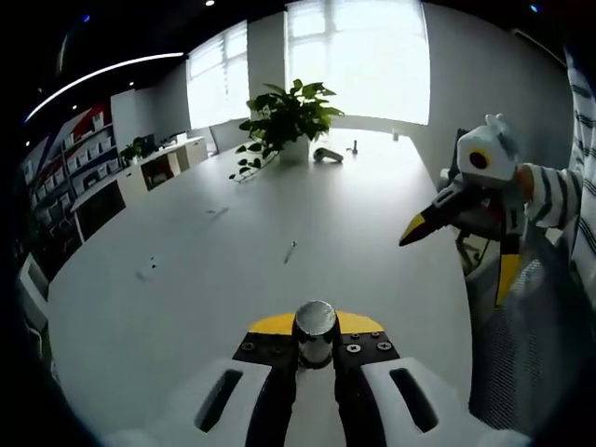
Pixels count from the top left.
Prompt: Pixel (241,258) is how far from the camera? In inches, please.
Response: It's about 13.6 inches away.

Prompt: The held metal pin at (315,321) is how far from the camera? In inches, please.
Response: It's about 3.5 inches away.

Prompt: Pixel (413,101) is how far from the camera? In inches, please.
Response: It's about 64.7 inches away.

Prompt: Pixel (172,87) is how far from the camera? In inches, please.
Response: It's about 105.4 inches away.

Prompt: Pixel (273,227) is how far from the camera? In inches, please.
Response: It's about 16.5 inches away.

